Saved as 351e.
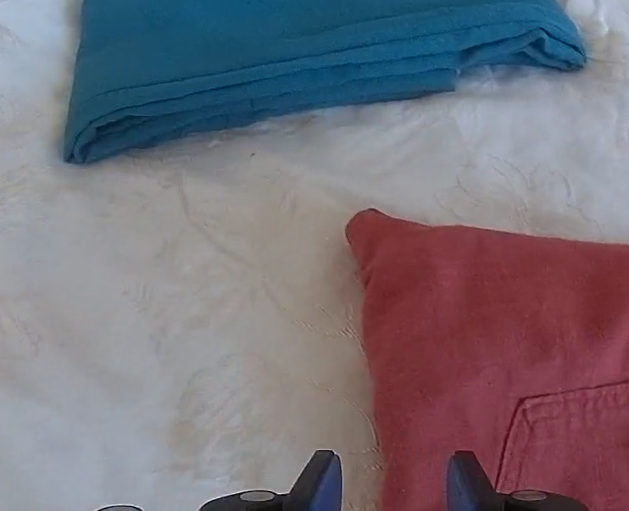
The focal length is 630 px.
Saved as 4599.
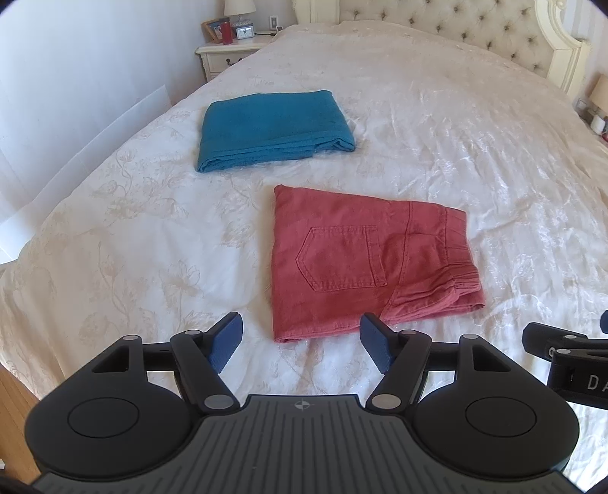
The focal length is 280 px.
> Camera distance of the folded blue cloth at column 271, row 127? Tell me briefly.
The folded blue cloth at column 271, row 127 sits about 56.2 centimetres away.
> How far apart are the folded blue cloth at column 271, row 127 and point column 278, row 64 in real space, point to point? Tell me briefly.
~48.4 centimetres
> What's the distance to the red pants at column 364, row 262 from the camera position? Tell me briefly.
38.6 centimetres or so.
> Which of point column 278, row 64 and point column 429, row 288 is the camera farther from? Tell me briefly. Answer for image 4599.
Point column 278, row 64, I'd say.
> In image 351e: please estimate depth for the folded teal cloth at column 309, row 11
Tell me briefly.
The folded teal cloth at column 309, row 11 sits about 37.4 centimetres away.
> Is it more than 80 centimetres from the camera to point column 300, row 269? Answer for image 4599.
Nope.
